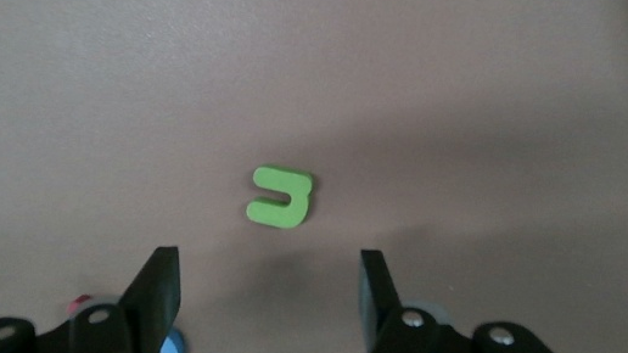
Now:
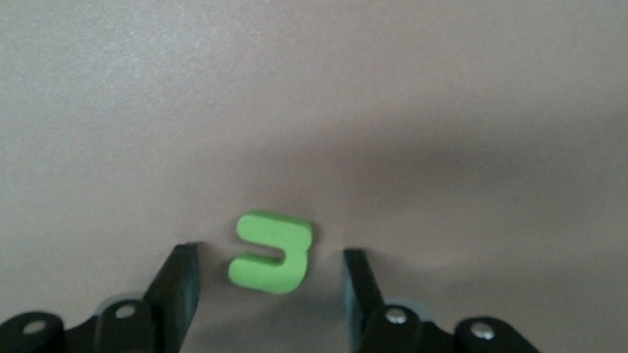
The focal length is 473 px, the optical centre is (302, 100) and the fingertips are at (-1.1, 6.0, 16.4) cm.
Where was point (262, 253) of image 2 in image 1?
[273, 197]
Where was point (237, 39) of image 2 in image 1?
[253, 28]
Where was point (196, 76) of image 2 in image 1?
[220, 58]
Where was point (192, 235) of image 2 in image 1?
[216, 184]
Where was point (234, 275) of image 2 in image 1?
[250, 214]
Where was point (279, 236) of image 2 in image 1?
[286, 184]
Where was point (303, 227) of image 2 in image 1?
[305, 177]
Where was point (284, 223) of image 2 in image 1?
[290, 174]
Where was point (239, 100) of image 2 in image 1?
[254, 77]
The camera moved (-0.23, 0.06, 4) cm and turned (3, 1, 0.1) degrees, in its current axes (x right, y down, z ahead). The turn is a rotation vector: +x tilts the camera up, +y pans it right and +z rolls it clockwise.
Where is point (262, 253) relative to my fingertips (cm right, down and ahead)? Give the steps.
Same point in image 1: (273, 197)
Lens distortion: small
With the camera's turn undone = (273, 197) rotated by (-3, -1, -0.1) degrees = (264, 223)
Disparity in y = 223 − 253 = -30 px
Pixels from centre = 223 − 100 = 123 px
Depth = (focal length × move down − pixels from centre × move ahead) ÷ disparity = (473 × 0.06 − 123 × 4) ÷ (-30) = (28.38 − 492) ÷ (-30) = -463.62 ÷ (-30) = 15.5 cm
Right of the camera = (x − centre x) × depth ÷ focal length = (262 − 302) × 15.5 ÷ 473 = -1.3 cm
Down from the camera = (y − centre y) × depth ÷ focal length = (253 − 100) × 15.5 ÷ 473 = 5.0 cm
Offset = (right, down, depth) − fingertips = (-1.3, 5.0, 15.5) − (-1.1, 6.0, 16.4) = (-0.2, -1.0, -0.9) cm
Between the fingers? maybe
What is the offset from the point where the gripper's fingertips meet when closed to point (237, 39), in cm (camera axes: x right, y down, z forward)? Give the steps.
Same point in image 1: (253, 28)
Lens distortion: small
With the camera's turn undone = (253, 28) rotated by (-3, -1, -0.1) degrees = (245, 53)
Disparity in y = 53 − 39 = 14 px
Pixels from centre = 53 − 100 = -47 px
Depth = (focal length × move down − pixels from centre × move ahead) ÷ disparity = (473 × 0.06 − (-47) × 4) ÷ 14 = (28.38 − (-188)) ÷ 14 = 216.38 ÷ 14 = 15.5 cm
Right of the camera = (x − centre x) × depth ÷ focal length = (237 − 302) × 15.5 ÷ 473 = -2.1 cm
Down from the camera = (y − centre y) × depth ÷ focal length = (39 − 100) × 15.5 ÷ 473 = -2.0 cm
Offset = (right, down, depth) − fingertips = (-2.1, -2.0, 15.5) − (-1.1, 6.0, 16.4) = (-1.0, -8.0, -0.9) cm
Between the fingers? no
